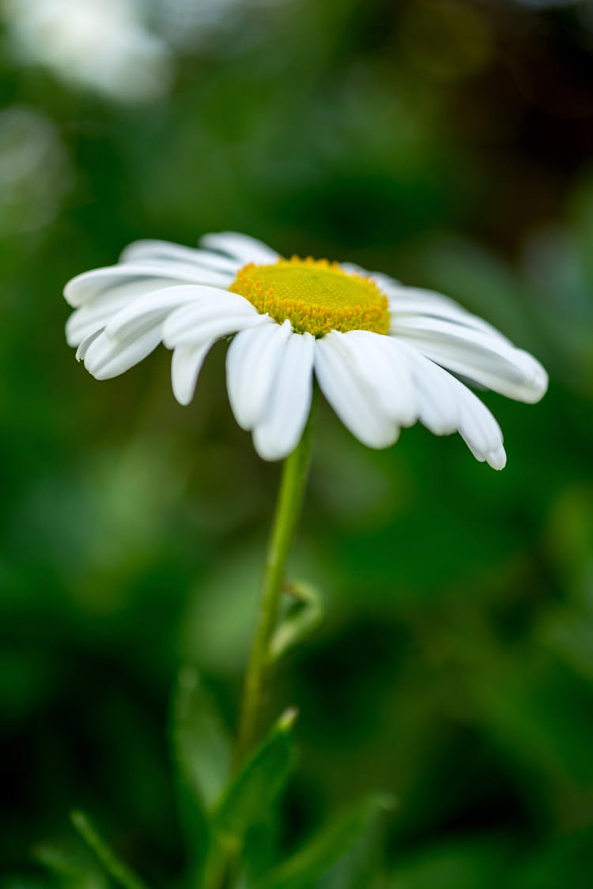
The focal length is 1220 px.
Find the distance between the flower disc florets at x=314, y=295 and the green stem at x=272, y=585.
(a) 0.071 metres (b) 0.039 metres (c) 0.021 metres (d) 0.012 metres
b

In three-dimensional space, how far apart are the blurred leaf at x=198, y=758 and the white daisy at x=300, y=343?
(a) 0.093 metres (b) 0.064 metres
b

The white daisy at x=300, y=343 and the blurred leaf at x=198, y=758: how much farther off is the second one, in m?
0.024 metres

Less than 0.41 metres from the camera: is that where the white petal at x=137, y=280 is?
(a) Yes (b) No
a

Camera distance of the green stem at x=272, y=585?
(a) 0.077 metres (b) 0.162 metres
b

